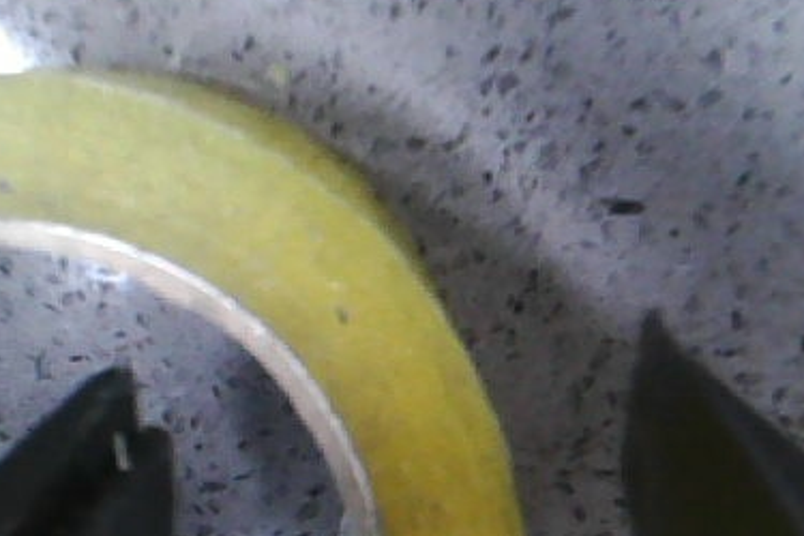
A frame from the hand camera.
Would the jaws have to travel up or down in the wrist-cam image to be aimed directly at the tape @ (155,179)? Up
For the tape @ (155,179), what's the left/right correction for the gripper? Left by 0.024 m
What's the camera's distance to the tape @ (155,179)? Approx. 0.104 m
